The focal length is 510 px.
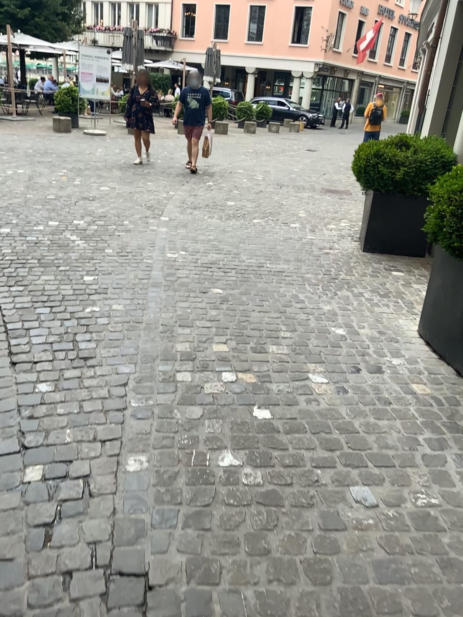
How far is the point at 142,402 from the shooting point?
7.58 feet

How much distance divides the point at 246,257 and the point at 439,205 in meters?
2.00

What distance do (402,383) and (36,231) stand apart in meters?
3.55

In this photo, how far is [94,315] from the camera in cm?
316

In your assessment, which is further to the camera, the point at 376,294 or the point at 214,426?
the point at 376,294

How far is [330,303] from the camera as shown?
12.1 feet

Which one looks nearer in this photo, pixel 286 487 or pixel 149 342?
pixel 286 487

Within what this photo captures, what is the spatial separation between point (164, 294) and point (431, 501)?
2.26 meters

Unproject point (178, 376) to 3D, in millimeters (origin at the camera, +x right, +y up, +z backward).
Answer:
(-260, -370, -2562)

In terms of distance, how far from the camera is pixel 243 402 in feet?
7.78

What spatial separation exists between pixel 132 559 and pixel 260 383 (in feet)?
3.89

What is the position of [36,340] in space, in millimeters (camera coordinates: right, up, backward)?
(-1064, -209, -2811)

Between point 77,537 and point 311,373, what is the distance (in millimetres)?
1471

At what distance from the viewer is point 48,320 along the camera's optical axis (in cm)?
305

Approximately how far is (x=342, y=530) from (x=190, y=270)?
2748 millimetres

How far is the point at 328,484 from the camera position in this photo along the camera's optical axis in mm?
1885

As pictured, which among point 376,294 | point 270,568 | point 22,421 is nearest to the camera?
point 270,568

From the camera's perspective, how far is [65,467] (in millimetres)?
1863

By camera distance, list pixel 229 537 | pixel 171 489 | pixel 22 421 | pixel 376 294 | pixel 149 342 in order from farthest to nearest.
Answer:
1. pixel 376 294
2. pixel 149 342
3. pixel 22 421
4. pixel 171 489
5. pixel 229 537

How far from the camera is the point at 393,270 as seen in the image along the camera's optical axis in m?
4.58

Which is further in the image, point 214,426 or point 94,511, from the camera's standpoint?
point 214,426

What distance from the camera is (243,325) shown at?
321 centimetres

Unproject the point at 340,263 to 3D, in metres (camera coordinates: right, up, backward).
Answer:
(0.99, 0.35, -4.65)
